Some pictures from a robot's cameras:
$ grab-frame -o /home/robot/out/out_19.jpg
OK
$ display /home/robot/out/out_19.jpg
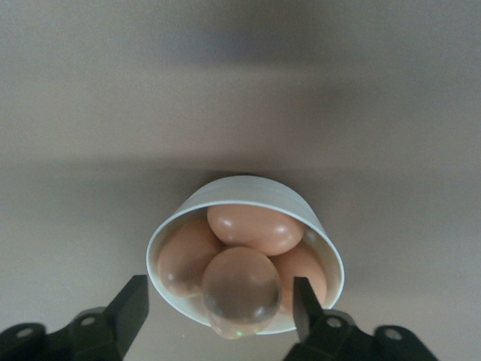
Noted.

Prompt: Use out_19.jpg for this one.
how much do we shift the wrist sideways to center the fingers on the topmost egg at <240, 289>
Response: Right: 0.010 m.

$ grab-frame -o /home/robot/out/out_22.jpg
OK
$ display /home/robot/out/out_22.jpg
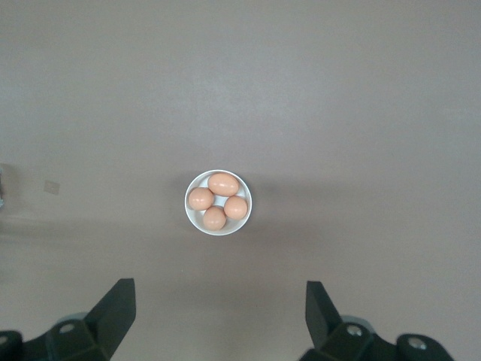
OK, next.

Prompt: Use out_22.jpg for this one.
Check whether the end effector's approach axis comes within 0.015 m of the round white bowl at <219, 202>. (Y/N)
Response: N.

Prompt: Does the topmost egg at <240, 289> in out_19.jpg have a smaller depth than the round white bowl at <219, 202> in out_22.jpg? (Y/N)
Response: Y.

